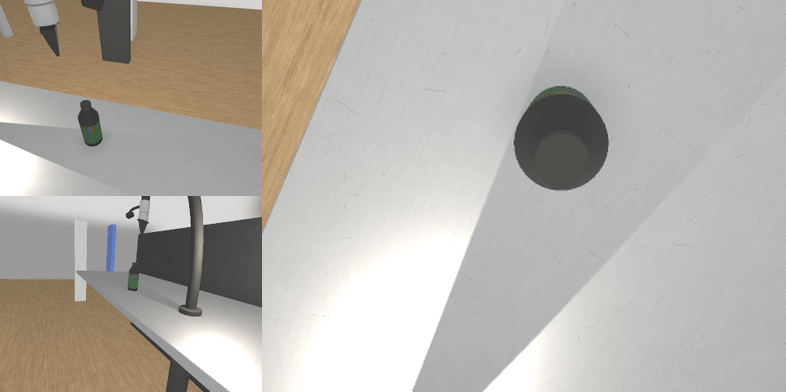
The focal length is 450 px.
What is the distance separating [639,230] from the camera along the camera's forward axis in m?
0.430

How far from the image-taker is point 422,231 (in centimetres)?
44.7

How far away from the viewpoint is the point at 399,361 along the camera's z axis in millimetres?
493

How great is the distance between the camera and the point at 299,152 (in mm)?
434

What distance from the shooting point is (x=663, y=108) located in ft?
1.303

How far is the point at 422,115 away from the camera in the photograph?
1.363ft
